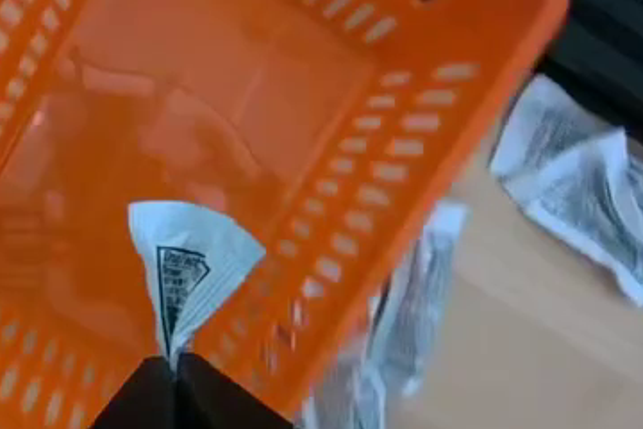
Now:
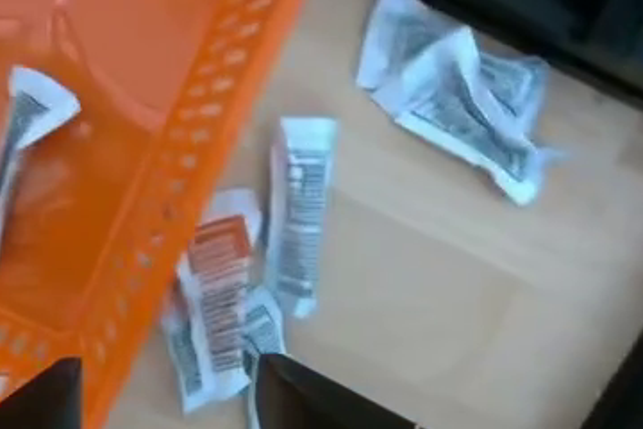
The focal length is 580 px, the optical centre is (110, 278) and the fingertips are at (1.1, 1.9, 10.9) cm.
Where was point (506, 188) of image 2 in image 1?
[627, 288]
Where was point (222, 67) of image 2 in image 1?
[387, 153]
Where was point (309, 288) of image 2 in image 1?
[420, 368]
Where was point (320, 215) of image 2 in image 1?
[440, 297]
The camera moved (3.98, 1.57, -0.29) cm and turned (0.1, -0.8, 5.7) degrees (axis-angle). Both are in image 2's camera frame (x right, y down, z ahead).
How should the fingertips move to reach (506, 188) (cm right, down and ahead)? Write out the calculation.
In image 1: (627, 288)
Lens distortion: small
Without the rotation = (627, 288) rotated by (-0.1, 0.8, -5.7) degrees = (640, 237)
Shift in x = 640 - 506 = 134 px
Pixels from centre = 640 - 110 = 530 px
Depth = (focal length * move right - pixels from centre * move ahead) / shift = (580 * 3.98 - 530 * (-0.29)) / 134 = (2308.4 - (-153.7)) / 134 = 2462.1 / 134 = 18.4 cm
Right of the camera = (x - centre x) * depth / focal length = (506 - 110) * 18.4 / 580 = 12.6 cm
Down from the camera = (y - centre y) * depth / focal length = (188 - 278) * 18.4 / 580 = -2.9 cm
Offset = (right, down, depth) - fingertips = (12.6, -2.9, 18.4) - (1.1, 1.9, 10.9) = (11.5, -4.8, 7.5) cm
Would closing now pinch that exact spot? no
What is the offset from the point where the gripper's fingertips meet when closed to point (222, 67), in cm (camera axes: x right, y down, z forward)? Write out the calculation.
In image 1: (387, 153)
Lens distortion: small
Without the rotation = (387, 153) rotated by (-0.1, 0.8, -5.7) degrees = (383, 126)
Shift in x = 383 - 222 = 161 px
Pixels from centre = 383 - 110 = 273 px
Depth = (focal length * move right - pixels from centre * move ahead) / shift = (580 * 3.98 - 273 * (-0.29)) / 161 = (2308.4 - (-79.17)) / 161 = 2387.57 / 161 = 14.8 cm
Right of the camera = (x - centre x) * depth / focal length = (222 - 110) * 14.8 / 580 = 2.9 cm
Down from the camera = (y - centre y) * depth / focal length = (67 - 278) * 14.8 / 580 = -5.4 cm
Offset = (right, down, depth) - fingertips = (2.9, -5.4, 14.8) - (1.1, 1.9, 10.9) = (1.8, -7.3, 3.9) cm
Would closing now pinch that exact spot? no
